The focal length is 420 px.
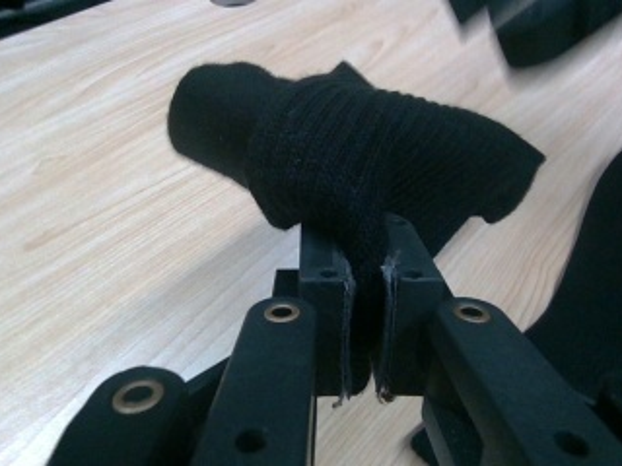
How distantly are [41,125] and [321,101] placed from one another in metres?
0.280

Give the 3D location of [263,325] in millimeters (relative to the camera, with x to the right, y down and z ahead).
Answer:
(-8, 15, 70)

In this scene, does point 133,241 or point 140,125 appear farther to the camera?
point 140,125

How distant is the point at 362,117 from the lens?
0.099 meters

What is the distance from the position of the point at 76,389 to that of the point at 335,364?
0.488 feet

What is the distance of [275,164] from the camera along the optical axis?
3.85 inches

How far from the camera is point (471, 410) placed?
0.060 m

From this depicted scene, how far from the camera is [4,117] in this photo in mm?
304

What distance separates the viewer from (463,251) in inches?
8.77

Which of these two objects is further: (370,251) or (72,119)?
(72,119)

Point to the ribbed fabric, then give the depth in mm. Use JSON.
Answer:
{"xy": [358, 154], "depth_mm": 97}

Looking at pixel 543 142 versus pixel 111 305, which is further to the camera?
pixel 543 142

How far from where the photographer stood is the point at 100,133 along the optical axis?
0.291m

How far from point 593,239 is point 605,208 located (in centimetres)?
2.4

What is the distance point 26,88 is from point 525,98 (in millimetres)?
382

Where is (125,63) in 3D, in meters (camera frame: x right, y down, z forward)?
(-0.154, -0.141, 0.349)

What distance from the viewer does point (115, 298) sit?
209 millimetres

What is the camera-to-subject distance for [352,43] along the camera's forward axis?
0.361 metres
